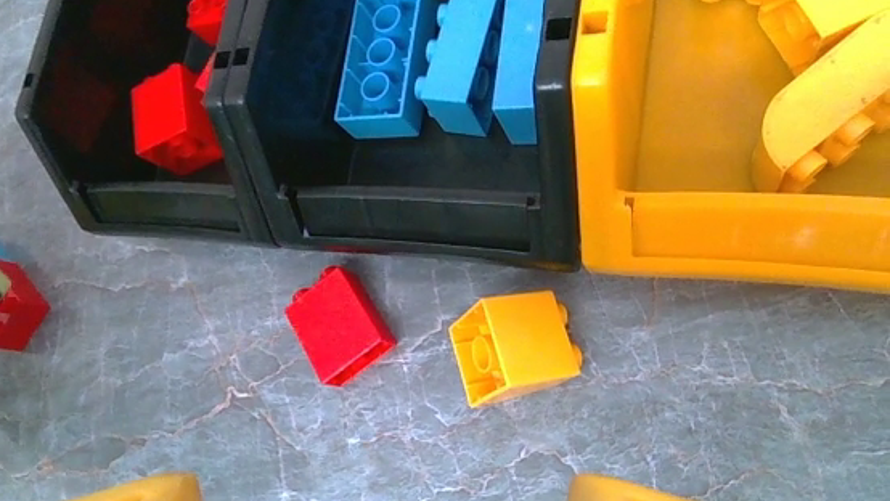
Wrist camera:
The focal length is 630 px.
Which sits further from the lens, the red brick at (x=339, y=325) or the orange brick at (x=513, y=347)?
=> The red brick
In this image, is the red brick at (x=339, y=325) narrower than 5cm? Reply YES or NO.
=> YES
To pick up the orange brick at (x=513, y=347), how wide is it across, in cm? Round it.
=> 4cm
